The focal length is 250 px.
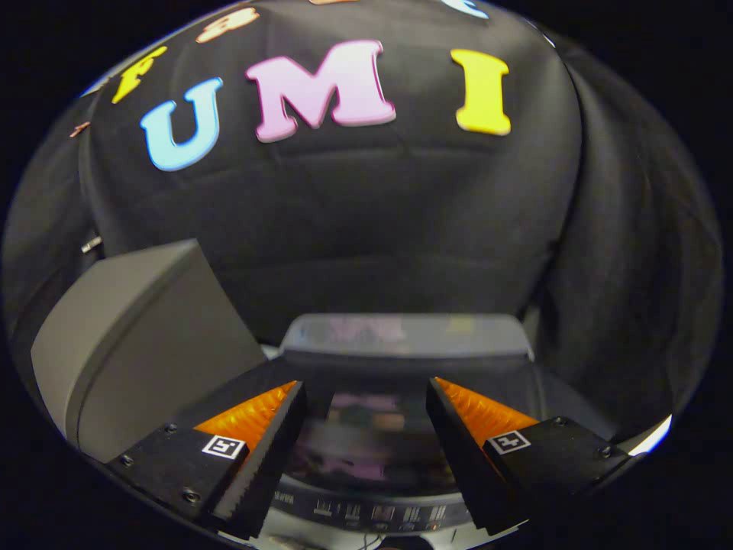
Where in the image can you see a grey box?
[139, 344]

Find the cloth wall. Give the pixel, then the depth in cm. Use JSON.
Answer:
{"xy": [360, 215], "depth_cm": 66.8}

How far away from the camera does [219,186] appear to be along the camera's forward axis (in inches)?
23.31

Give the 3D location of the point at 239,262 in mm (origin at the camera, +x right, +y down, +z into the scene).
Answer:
(-421, -52, 756)

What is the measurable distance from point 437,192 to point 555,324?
28.50 inches

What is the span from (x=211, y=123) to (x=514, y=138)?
0.830m

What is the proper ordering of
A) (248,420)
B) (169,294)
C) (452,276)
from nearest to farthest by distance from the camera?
1. (248,420)
2. (169,294)
3. (452,276)

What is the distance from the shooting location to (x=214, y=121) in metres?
0.459

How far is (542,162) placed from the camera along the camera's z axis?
1.709ft

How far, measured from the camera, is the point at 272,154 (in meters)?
0.553

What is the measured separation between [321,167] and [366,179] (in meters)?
0.120

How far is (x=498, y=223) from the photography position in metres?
0.663

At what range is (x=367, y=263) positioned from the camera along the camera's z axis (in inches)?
30.09

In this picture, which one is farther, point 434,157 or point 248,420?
point 434,157

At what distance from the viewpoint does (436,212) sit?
655 millimetres

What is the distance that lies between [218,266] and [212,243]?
0.105m

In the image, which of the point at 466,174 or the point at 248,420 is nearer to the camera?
the point at 248,420

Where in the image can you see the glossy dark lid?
(369,451)

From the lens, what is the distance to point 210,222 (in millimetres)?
659

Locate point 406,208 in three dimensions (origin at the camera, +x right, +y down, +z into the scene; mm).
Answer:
(108, -206, 652)

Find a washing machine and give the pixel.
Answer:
(406, 336)
